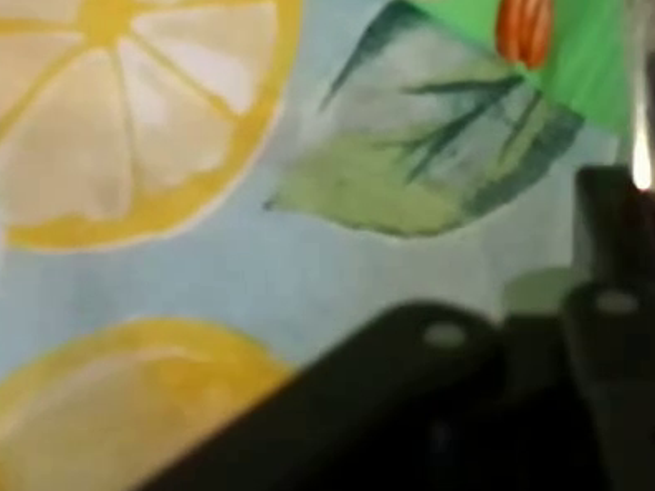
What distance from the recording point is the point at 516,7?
0.590 feet

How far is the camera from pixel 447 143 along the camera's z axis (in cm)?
19.3

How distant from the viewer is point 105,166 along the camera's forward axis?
20.3 centimetres

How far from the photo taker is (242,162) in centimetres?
19.9

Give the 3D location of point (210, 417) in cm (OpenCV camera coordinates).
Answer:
(-1.9, 2.8, 20.9)

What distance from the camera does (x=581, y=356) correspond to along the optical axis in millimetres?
117

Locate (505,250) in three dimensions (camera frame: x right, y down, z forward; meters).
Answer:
(0.029, 0.001, 0.195)

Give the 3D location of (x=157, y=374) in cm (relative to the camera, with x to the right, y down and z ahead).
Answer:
(-2.7, 2.1, 20.9)

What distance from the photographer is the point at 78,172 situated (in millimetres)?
204

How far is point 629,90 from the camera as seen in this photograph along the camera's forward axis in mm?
162

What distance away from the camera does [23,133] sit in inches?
8.00

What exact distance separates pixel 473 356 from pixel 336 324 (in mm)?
84

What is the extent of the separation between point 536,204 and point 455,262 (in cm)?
1.6

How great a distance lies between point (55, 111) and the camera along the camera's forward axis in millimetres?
202

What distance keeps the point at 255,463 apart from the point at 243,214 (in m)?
0.100
